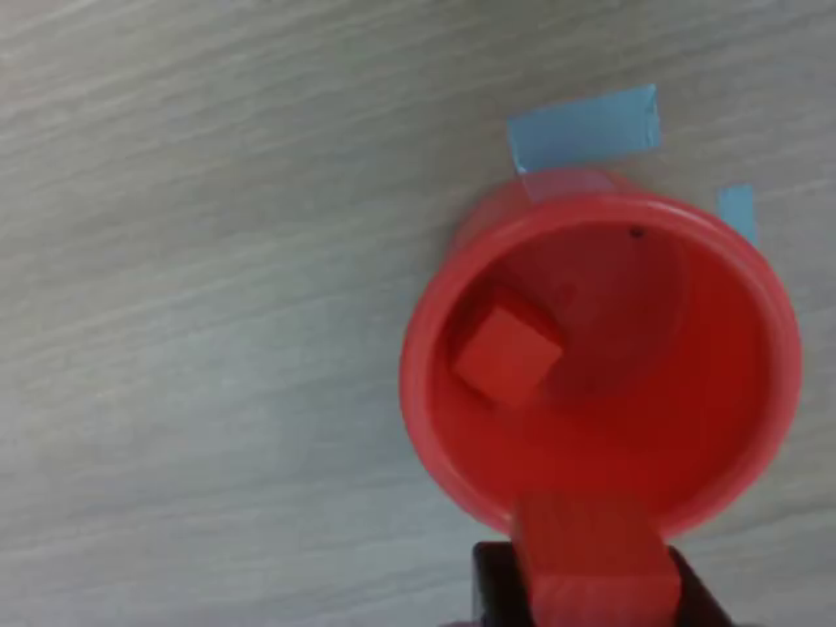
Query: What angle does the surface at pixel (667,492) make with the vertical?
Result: 3 degrees
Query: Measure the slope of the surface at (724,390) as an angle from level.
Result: 87 degrees
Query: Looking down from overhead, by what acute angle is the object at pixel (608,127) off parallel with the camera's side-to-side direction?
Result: 12 degrees
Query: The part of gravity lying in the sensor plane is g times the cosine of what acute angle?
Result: 68 degrees
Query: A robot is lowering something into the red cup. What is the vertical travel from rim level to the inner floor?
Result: 7 centimetres
